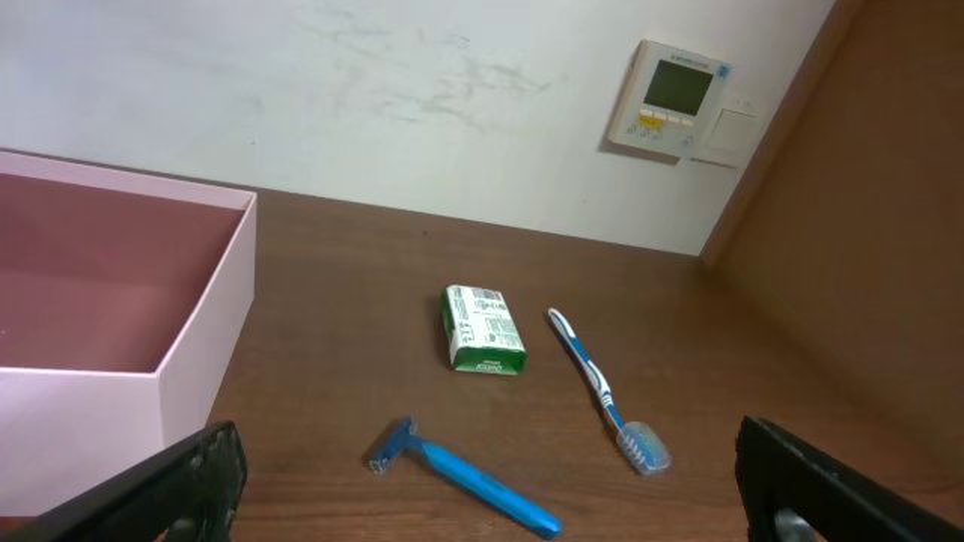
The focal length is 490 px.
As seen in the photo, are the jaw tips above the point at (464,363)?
No.
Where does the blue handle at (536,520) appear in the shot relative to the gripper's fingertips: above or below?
In the shot, the blue handle at (536,520) is below the gripper's fingertips.
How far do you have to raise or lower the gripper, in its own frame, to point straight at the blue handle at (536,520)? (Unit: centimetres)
Shift 17.2cm down.
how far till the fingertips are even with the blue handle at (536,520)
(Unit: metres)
The blue handle at (536,520) is 0.120m ahead.
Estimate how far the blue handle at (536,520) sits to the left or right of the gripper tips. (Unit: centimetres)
Maybe 3.3cm to the right.
